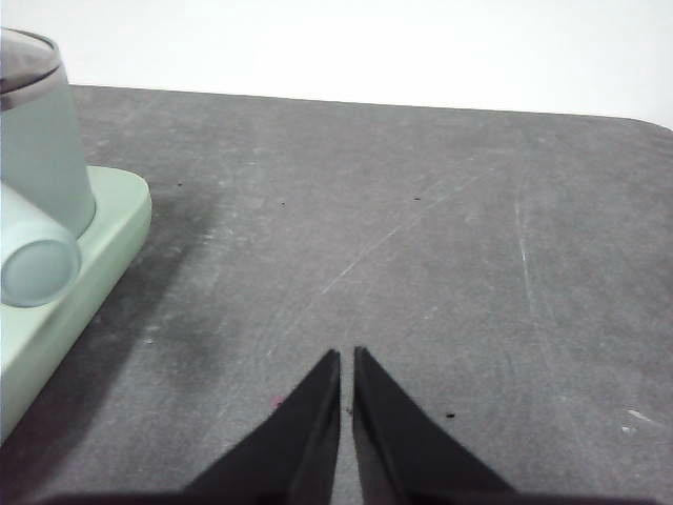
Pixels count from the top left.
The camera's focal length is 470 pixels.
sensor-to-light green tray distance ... 208 millimeters
